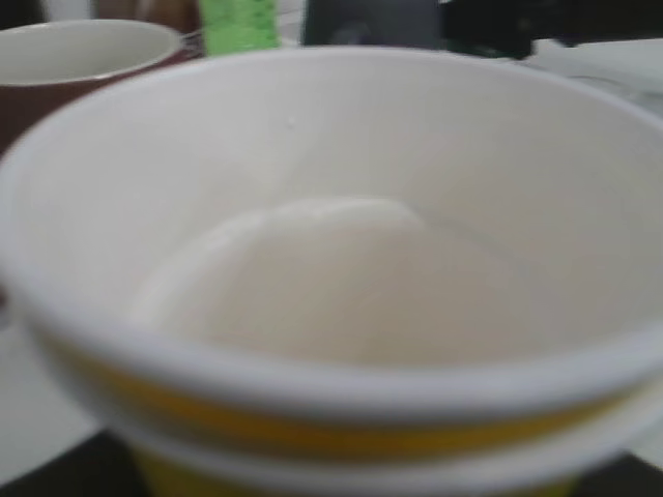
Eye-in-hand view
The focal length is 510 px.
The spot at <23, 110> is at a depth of 15.4 cm.
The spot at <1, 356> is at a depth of 17.2 cm.
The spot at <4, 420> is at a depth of 15.2 cm.
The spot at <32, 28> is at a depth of 20.1 cm.
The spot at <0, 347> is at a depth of 17.5 cm.
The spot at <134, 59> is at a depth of 21.2 cm.
